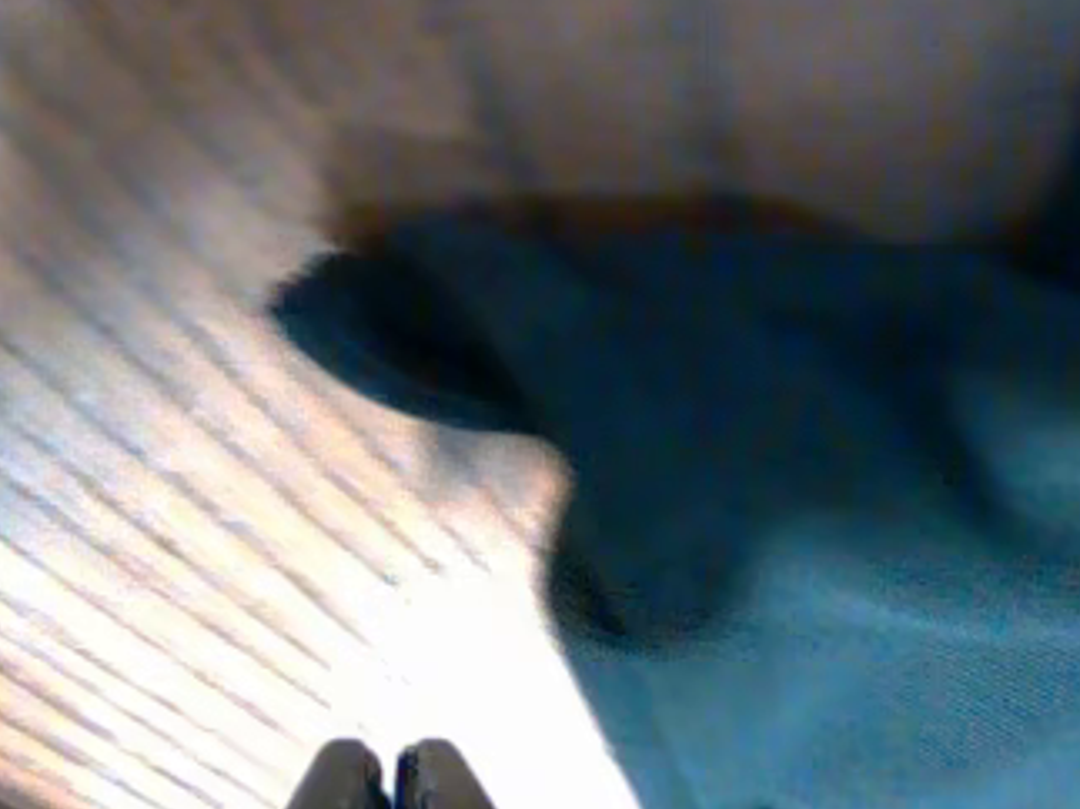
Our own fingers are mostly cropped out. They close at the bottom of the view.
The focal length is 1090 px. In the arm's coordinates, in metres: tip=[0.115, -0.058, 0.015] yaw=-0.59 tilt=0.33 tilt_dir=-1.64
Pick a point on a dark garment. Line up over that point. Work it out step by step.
Dark garment: at (1004, 556)
Going straight down, the gripper lands at: (339, 541)
Offset right in the picture ≈ 0.068 m
Offset up in the picture ≈ 0.002 m
Picture right, in the arm's axes = (cos(yaw), sin(yaw)) = (cos(-0.59), sin(-0.59)) = (0.831, -0.556)
Picture up, in the arm's axes = (-sin(yaw), cos(yaw)) = (0.556, 0.831)
Move = offset right · picture right + offset up · picture up = 0.068 · (0.831, -0.556) + 0.002 · (0.556, 0.831) = (0.058, -0.036) m
Target = tip + move = (0.115, -0.058) + (0.058, -0.036) = (0.173, -0.094) m
Length of the move = √(0.058² + (-0.036)²) = 0.068 m
Already lined up (within 0.02 m)? 0.068 ≥ 0.02, so no
